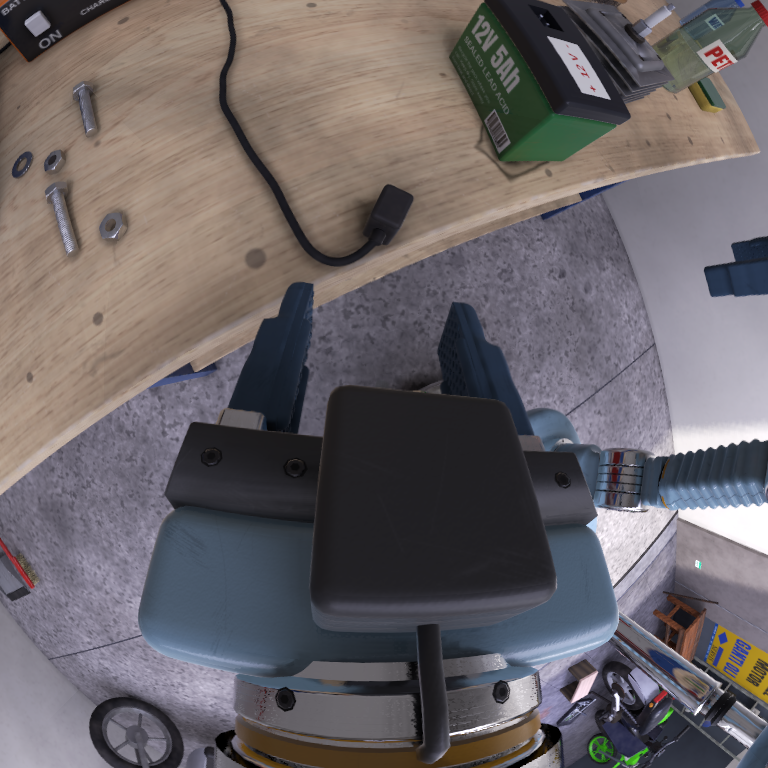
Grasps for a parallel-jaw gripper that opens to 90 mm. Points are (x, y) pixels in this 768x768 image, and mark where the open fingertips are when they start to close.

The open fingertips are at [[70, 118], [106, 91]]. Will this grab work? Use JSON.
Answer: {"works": true}

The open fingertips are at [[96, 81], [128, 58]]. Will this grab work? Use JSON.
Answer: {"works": false, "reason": "misses"}

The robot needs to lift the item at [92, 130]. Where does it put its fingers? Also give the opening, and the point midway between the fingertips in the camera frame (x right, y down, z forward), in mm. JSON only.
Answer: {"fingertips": [[72, 124], [105, 99]], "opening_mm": 32, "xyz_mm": [-221, -204, 144]}

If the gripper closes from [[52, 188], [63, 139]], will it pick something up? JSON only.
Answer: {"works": true}

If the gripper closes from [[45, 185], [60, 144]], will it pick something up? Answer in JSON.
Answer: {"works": true}

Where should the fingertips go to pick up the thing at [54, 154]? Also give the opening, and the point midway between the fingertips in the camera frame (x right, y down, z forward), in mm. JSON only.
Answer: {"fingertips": [[40, 186], [74, 141]], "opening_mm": 42, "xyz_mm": [-240, -161, 146]}

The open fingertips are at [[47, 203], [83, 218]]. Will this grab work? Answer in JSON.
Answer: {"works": false, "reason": "slips"}

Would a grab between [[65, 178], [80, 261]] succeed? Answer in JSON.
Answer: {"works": true}

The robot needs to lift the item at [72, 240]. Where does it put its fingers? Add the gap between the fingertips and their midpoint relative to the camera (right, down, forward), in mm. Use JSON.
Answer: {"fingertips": [[50, 232], [84, 208]], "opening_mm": 32, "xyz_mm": [-212, -109, 154]}

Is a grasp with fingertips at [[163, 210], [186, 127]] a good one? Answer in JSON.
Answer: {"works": false, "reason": "misses"}

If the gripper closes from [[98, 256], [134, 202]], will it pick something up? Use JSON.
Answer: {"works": true}

